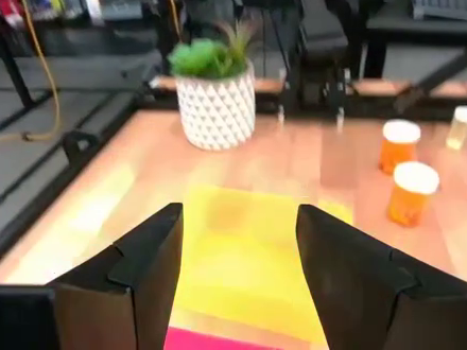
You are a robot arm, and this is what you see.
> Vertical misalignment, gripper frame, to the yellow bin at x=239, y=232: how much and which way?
down: 17.0 centimeters
